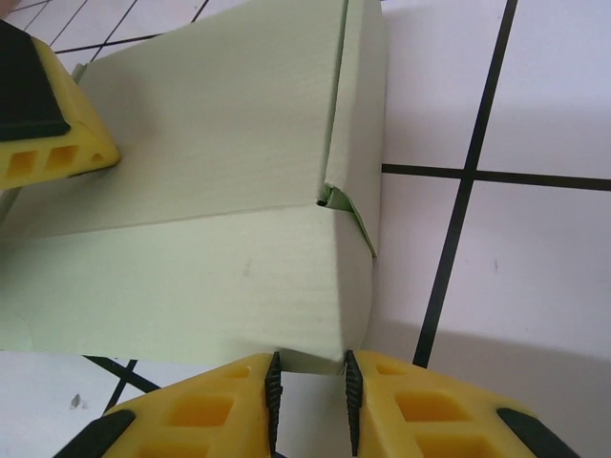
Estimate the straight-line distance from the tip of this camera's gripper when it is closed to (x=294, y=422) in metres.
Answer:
0.03

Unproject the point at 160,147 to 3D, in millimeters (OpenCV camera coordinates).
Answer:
(-51, -30, 132)

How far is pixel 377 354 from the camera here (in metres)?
0.09

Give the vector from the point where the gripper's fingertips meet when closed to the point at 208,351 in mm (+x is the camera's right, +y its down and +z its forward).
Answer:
(-29, -2, 10)

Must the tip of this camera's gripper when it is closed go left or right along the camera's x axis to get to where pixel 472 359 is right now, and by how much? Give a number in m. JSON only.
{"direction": "right", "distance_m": 0.041}

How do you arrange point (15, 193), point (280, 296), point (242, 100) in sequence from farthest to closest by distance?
point (15, 193) → point (242, 100) → point (280, 296)

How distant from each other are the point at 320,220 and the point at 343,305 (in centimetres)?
2.1

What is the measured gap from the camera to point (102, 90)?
0.566ft

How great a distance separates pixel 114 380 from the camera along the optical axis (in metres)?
0.14

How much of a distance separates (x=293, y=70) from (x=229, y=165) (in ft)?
0.12

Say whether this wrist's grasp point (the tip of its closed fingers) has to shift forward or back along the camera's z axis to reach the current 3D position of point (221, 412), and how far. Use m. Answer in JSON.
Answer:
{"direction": "back", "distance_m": 0.022}

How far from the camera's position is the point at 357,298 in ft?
0.33

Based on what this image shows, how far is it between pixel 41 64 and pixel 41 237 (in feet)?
0.20

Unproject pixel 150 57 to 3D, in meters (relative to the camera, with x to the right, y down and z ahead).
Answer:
(-0.069, -0.078, 0.166)

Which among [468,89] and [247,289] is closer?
[247,289]

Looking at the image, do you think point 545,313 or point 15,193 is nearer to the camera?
point 545,313

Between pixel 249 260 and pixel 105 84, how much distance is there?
5.21 inches

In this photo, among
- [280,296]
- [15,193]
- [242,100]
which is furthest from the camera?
[15,193]

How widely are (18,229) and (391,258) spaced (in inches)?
5.65

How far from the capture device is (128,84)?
164 millimetres

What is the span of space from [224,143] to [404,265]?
0.07 metres

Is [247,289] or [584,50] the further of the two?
[584,50]

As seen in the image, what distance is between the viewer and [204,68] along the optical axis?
143mm

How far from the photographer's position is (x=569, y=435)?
3.28 inches

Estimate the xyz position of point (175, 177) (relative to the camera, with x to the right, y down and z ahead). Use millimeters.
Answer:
(-42, -18, 121)

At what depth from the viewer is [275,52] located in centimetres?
12.9

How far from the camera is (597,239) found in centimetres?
9.9
